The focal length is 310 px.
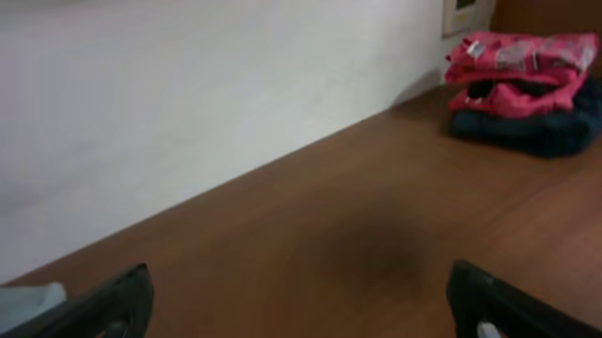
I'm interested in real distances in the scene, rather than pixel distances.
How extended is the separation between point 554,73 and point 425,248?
0.41 metres

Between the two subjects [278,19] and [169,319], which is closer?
[169,319]

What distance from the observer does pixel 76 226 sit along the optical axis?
20.74 inches

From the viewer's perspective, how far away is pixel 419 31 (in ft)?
2.47

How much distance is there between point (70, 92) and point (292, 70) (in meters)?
0.38

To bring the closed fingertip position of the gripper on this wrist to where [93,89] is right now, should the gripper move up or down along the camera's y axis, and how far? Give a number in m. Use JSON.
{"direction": "up", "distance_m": 0.157}

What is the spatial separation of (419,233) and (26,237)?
24.45 inches

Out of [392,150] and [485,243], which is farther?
[392,150]

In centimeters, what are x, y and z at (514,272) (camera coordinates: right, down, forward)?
(25.2, 12.2, 35.8)

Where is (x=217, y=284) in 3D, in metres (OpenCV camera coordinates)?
(-0.117, 0.158, 0.421)

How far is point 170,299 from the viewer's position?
41.2 cm

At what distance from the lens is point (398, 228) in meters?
0.45

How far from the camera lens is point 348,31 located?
65.1 cm

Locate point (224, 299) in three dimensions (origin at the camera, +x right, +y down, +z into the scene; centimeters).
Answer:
(-10.2, 17.0, 39.7)

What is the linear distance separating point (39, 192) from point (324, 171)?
0.48 metres

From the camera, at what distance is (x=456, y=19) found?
0.80 metres

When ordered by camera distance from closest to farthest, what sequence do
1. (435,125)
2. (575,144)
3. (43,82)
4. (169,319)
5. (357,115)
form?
(169,319), (43,82), (575,144), (435,125), (357,115)

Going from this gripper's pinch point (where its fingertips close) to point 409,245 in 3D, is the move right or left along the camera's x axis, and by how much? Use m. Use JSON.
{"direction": "right", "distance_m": 0.149}

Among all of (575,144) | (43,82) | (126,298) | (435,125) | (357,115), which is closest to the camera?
(126,298)

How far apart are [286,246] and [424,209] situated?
221 mm

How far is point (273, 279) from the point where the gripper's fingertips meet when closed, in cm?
33.9

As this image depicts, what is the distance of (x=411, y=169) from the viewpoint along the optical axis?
1.858ft

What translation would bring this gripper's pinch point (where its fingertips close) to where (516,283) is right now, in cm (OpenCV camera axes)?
(24.7, 9.6, 25.1)

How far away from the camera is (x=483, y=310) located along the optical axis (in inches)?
3.04

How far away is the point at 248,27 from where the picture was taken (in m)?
0.54

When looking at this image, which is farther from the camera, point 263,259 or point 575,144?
point 575,144

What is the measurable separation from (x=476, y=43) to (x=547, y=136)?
0.23 meters
